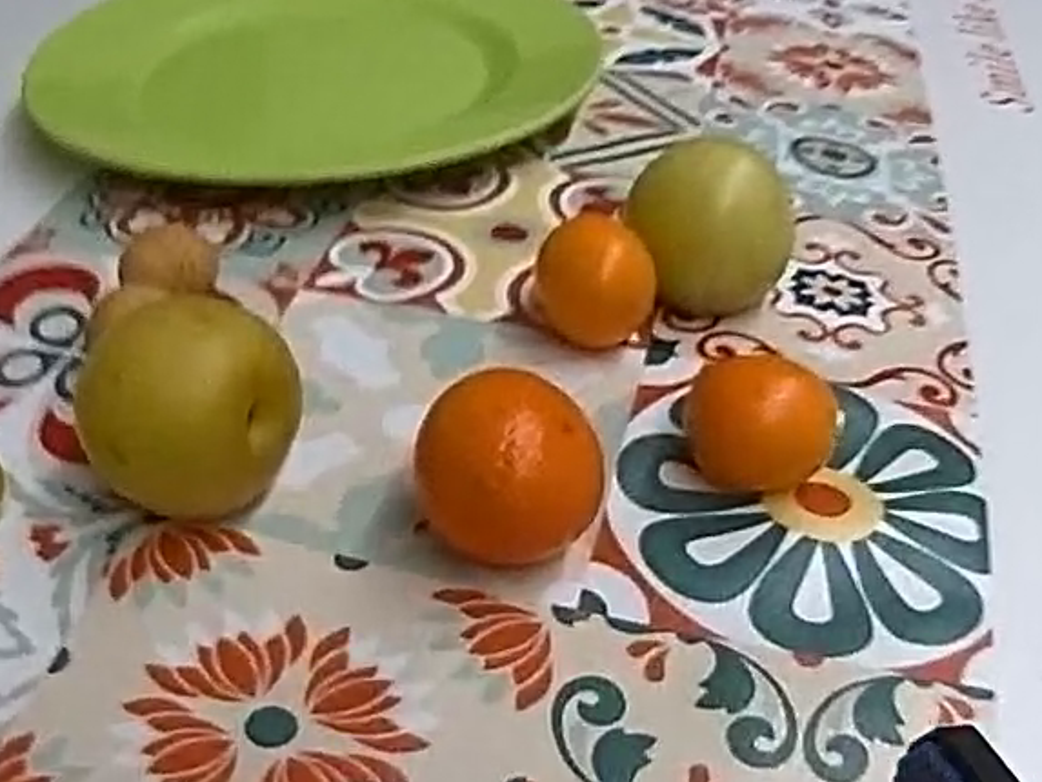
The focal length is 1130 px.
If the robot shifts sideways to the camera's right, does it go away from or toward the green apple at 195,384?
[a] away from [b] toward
[a]
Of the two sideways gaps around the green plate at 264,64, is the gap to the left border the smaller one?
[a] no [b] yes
[b]
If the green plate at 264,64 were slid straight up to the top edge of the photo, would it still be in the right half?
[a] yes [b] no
[b]
